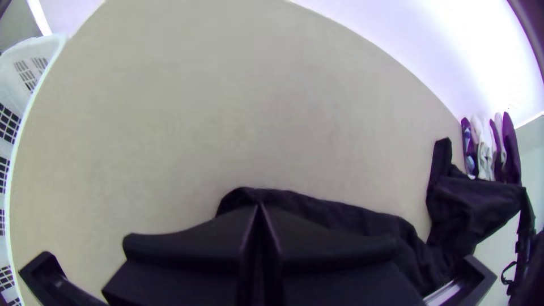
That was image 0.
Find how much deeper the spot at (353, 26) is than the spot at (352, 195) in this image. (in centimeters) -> about 9.2 cm
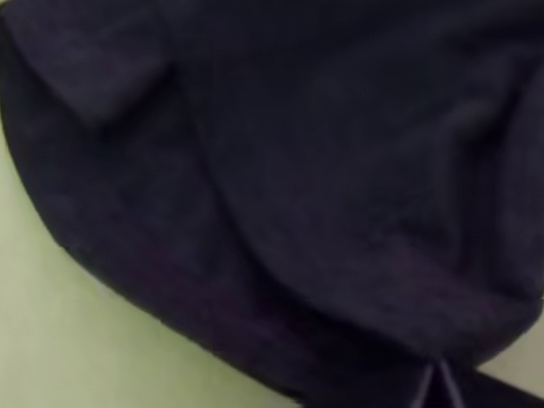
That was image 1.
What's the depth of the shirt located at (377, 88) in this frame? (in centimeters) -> about 19.9 cm
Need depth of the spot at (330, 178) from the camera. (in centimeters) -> about 19.0 cm
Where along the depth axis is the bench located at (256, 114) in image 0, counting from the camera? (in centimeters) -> about 16.7 cm
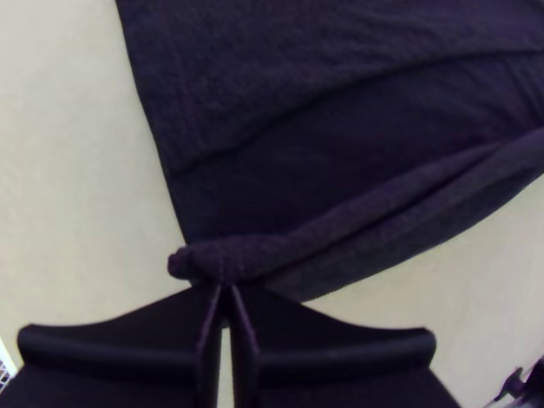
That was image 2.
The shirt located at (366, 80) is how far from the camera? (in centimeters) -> about 18.3 cm
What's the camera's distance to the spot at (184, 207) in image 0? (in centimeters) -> about 13.3 cm
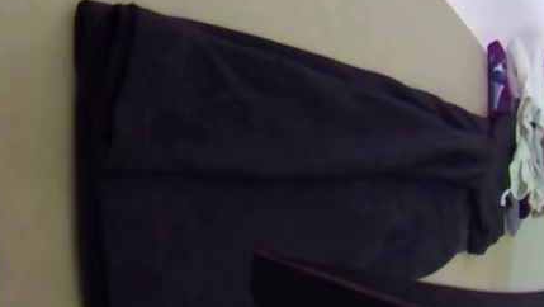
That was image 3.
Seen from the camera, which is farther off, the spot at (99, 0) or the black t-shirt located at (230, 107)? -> the black t-shirt located at (230, 107)
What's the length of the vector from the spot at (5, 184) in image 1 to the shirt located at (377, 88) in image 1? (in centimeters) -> about 14.8 cm
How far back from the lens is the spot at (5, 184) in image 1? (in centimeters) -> about 20.3 cm
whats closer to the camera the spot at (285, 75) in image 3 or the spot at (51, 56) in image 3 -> the spot at (51, 56) in image 3
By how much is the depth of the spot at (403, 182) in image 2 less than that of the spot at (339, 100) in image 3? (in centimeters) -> 8.8 cm
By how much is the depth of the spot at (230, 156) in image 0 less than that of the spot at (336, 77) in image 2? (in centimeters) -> 2.6 cm
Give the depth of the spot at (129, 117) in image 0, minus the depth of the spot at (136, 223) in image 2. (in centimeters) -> -3.8 cm
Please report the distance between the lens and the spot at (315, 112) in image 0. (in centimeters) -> about 18.5 cm
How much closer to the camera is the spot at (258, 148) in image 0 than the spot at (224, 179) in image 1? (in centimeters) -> 3.1 cm
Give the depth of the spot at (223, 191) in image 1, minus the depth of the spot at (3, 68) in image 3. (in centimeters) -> 5.6 cm
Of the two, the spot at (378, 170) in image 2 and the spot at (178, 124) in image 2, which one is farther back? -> the spot at (378, 170) in image 2
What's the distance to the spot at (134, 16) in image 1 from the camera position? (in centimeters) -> about 20.8 cm
